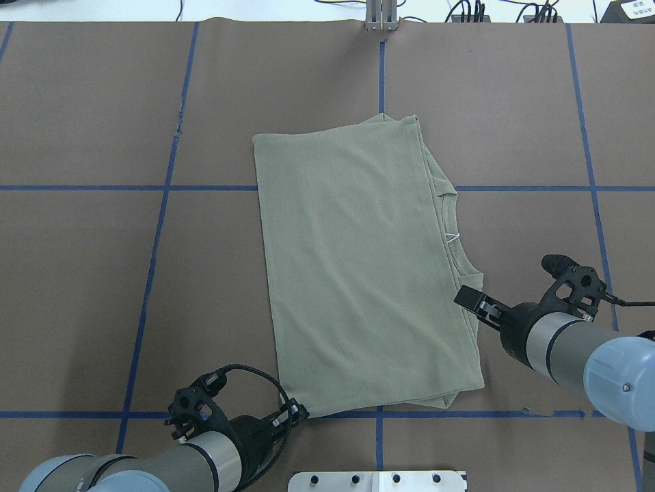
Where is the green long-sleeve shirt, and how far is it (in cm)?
(366, 267), 83.2 cm
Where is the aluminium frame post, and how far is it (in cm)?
(381, 15), 99.3 cm
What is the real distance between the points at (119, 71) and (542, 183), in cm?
88.5
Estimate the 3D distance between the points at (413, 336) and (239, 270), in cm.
32.5
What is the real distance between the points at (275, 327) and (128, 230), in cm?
32.9
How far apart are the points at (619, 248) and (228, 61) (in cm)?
85.2
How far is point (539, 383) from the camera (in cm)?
77.8
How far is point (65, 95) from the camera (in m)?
0.97
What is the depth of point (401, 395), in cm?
74.9
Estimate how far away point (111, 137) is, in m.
0.93
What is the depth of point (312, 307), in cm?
80.8
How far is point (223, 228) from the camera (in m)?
0.86
